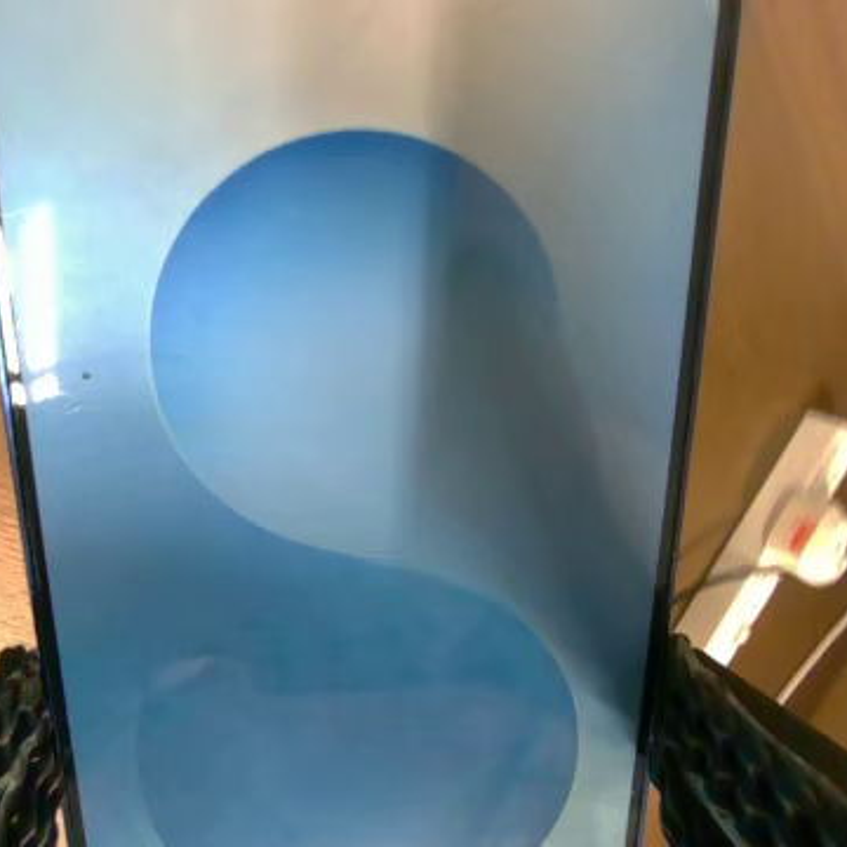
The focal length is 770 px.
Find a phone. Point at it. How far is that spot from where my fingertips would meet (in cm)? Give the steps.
Where the fingertips would meet: at (359, 695), depth ≈ 9.5 cm
Phone: at (347, 208), depth ≈ 7.8 cm
Forward = object depth - fingertip depth = 7.8 - 9.5 = -1.7 cm
Right of the fingertips ≈ -0.1 cm
Down from the fingertips ≈ -5.6 cm
Distance = √(forward² + right² + down²) = √((-1.7)² + (-0.1)² + (-5.6)²) = 5.9 cm
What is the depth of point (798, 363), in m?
0.498
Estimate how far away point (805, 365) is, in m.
0.504
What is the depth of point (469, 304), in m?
0.083
